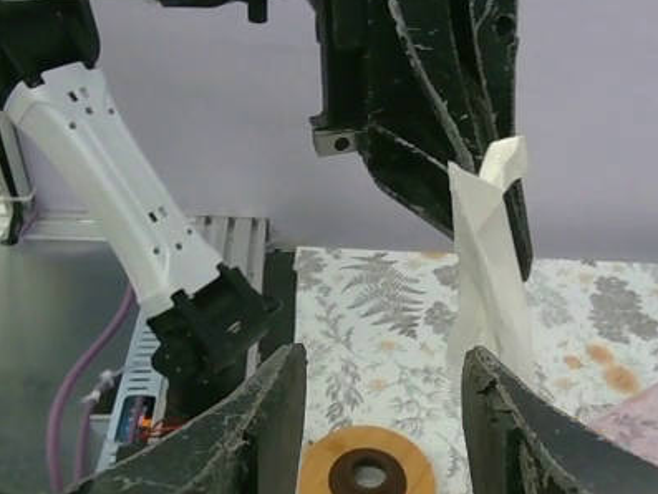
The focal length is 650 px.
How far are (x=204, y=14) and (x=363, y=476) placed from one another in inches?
19.88

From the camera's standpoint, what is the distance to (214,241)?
0.832 m

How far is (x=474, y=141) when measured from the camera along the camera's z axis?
20.4 cm

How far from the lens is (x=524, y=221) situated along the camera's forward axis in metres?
0.205

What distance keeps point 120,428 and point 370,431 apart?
0.227 metres

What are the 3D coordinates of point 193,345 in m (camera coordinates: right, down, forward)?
(-0.107, 0.079, 0.524)

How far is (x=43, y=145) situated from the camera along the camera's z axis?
0.508m

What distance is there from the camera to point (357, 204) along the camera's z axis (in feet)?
2.859

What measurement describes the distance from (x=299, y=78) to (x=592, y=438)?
2.355 feet

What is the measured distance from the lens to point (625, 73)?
767mm

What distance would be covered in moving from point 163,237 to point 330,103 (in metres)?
0.300

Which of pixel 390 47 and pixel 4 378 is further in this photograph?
pixel 4 378

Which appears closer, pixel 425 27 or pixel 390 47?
pixel 425 27

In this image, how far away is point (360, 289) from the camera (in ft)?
2.550

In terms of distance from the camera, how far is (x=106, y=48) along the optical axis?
0.745 m

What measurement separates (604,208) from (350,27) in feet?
2.488

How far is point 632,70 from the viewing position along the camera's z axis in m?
0.764

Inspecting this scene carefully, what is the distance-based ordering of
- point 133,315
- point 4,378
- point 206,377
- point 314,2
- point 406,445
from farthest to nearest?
point 133,315 → point 4,378 → point 406,445 → point 206,377 → point 314,2

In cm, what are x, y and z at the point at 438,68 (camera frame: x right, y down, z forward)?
(3.5, -5.6, 20.6)

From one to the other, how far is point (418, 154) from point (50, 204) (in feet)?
2.325

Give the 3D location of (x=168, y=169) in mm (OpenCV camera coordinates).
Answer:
(-198, -95, 837)

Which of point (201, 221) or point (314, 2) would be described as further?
point (201, 221)

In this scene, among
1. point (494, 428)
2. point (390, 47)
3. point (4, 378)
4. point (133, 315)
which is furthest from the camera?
point (133, 315)
